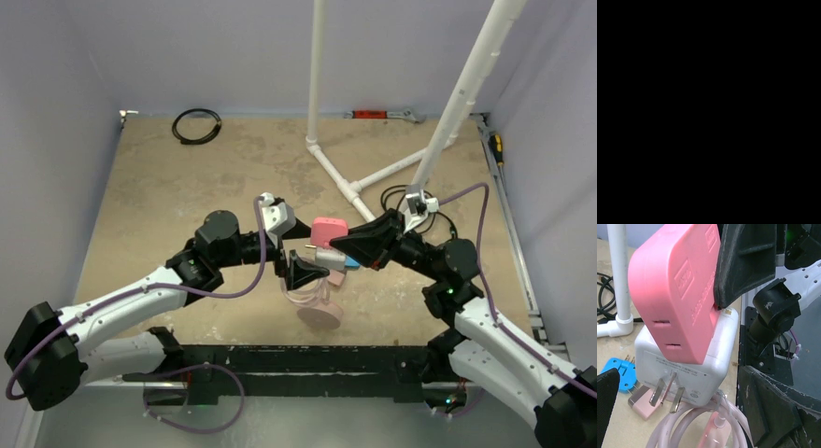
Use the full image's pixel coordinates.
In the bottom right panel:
How far is the white socket located at x=687, y=373 to the pink plug located at x=678, y=289? Reply in plain English.
=> The distance from the white socket located at x=687, y=373 to the pink plug located at x=678, y=289 is 5.6cm.
From the camera, how far is the pink plug located at x=678, y=289? Reply in plain English.
=> The distance between the lens and the pink plug located at x=678, y=289 is 6.9cm.
From the camera, how far is the white socket located at x=687, y=373? Reply in plain English.
=> Judging by eye, the white socket located at x=687, y=373 is 11.1cm from the camera.
Using depth, how far is point x=616, y=267 from point x=764, y=392? Reply in plain English.
=> The straight-line distance between point x=616, y=267 and point x=764, y=392 is 29.5cm.
what is distance between point x=652, y=351 and point x=656, y=297
Reply in plain English.
=> Point x=656, y=297 lies at a distance from point x=652, y=351 of about 4.8cm.
depth from camera for point x=616, y=267
Reply in plain English.
=> In camera coordinates, point x=616, y=267 has a depth of 29.9cm.
